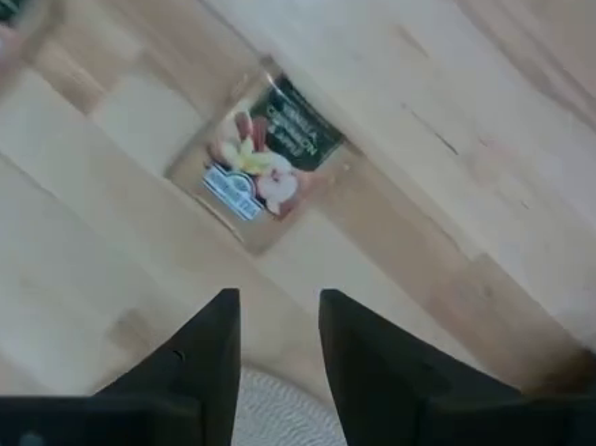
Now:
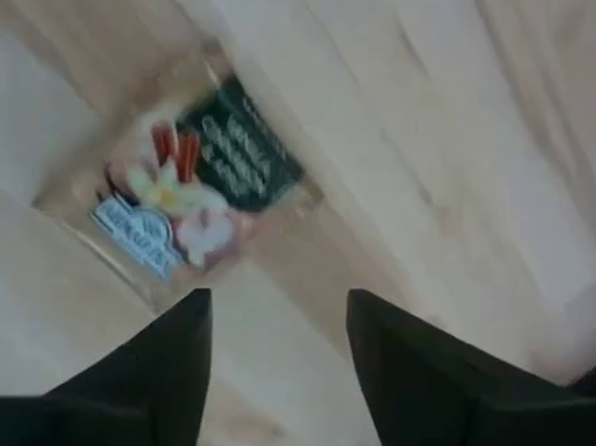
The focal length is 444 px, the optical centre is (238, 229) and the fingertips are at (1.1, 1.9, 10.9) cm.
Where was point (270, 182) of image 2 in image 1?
[318, 145]
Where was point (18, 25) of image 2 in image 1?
[156, 68]
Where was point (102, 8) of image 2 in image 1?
[200, 50]
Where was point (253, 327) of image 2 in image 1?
[323, 263]
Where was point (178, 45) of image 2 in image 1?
[246, 63]
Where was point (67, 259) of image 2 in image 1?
[187, 214]
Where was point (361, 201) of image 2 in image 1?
[393, 155]
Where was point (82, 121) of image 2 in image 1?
[193, 122]
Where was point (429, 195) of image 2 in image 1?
[452, 146]
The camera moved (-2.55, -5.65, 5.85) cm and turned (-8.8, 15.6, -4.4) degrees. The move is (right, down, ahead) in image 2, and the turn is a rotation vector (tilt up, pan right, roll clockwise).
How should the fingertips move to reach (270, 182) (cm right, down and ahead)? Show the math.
In image 1: (318, 145)
Lens distortion: small
With the camera's turn undone = (318, 145) rotated by (8.8, -15.6, 4.4) degrees = (206, 75)
Parallax in y = 75 − 182 = -107 px
Pixels from centre = 75 − 229 = -154 px
Depth = (focal length × move down − pixels from centre × move ahead) ÷ parallax = (444 × (-5.65) − (-154) × 5.85) ÷ (-107) = (-2508.6 − (-900.9)) ÷ (-107) = -1607.7 ÷ (-107) = 15.0 cm
Right of the camera = (x − centre x) × depth ÷ focal length = (270 − 238) × 15.0 ÷ 444 = 1.1 cm
Down from the camera = (y − centre y) × depth ÷ focal length = (182 − 229) × 15.0 ÷ 444 = -1.6 cm
Offset = (right, down, depth) − fingertips = (1.1, -1.6, 15.0) − (1.1, 1.9, 10.9) = (0.0, -3.5, 4.1) cm
Between the fingers? no
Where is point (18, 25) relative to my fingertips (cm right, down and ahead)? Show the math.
In image 1: (156, 68)
Lens distortion: small
With the camera's turn undone = (156, 68) rotated by (8.8, -15.6, 4.4) degrees = (27, -47)
Parallax in y = -47 − 25 = -72 px
Pixels from centre = -47 − 229 = -276 px
Depth = (focal length × move down − pixels from centre × move ahead) ÷ parallax = (444 × (-5.65) − (-276) × 5.85) ÷ (-72) = (-2508.6 − (-1614.6)) ÷ (-72) = -894 ÷ (-72) = 12.4 cm
Right of the camera = (x − centre x) × depth ÷ focal length = (18 − 238) × 12.4 ÷ 444 = -6.1 cm
Down from the camera = (y − centre y) × depth ÷ focal length = (25 − 229) × 12.4 ÷ 444 = -5.7 cm
Offset = (right, down, depth) − fingertips = (-6.1, -5.7, 12.4) − (1.1, 1.9, 10.9) = (-7.2, -7.6, 1.5) cm
Between the fingers? no
